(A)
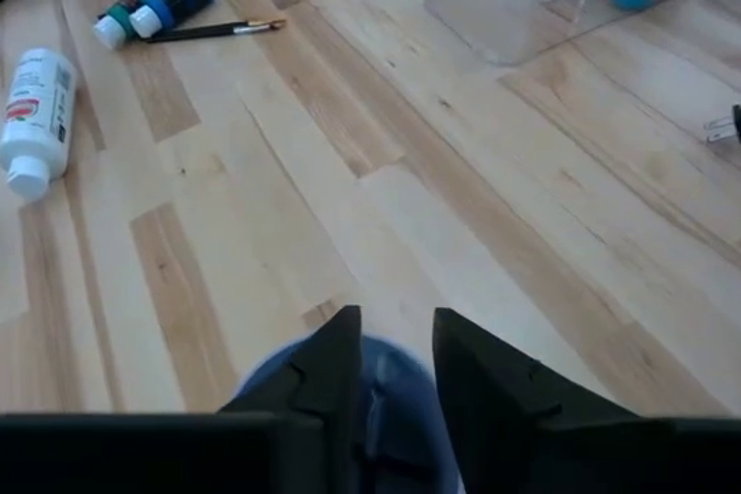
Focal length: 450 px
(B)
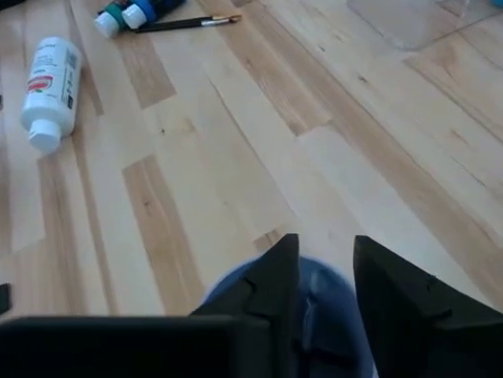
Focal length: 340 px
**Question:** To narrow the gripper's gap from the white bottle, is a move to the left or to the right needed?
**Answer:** left

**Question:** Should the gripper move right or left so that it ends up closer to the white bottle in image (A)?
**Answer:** left

